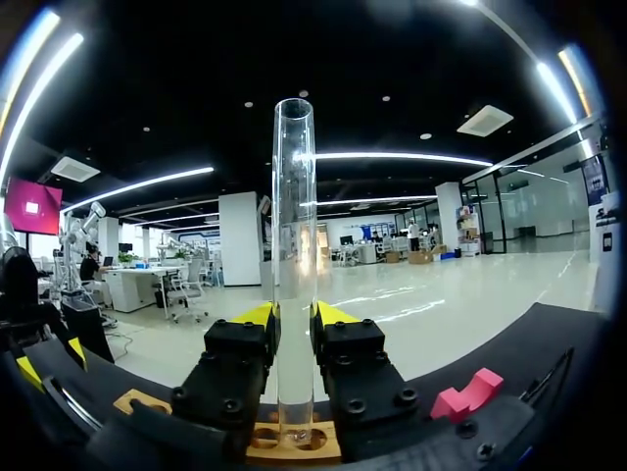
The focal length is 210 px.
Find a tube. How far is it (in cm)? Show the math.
Pixel: (295, 287)
Edge pixels: (272, 272), (315, 271)
Size in the image = √((315 - 272)² + (272 - 271)²) = 43 px
Actual size ≈ 2.2 cm
Distance from the camera = focal length · actual size / size in the image = 210 · 2.2 / 43 = 10.7 cm
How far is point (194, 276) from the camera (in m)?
2.818
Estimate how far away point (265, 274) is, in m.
3.709
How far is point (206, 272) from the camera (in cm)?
498.4
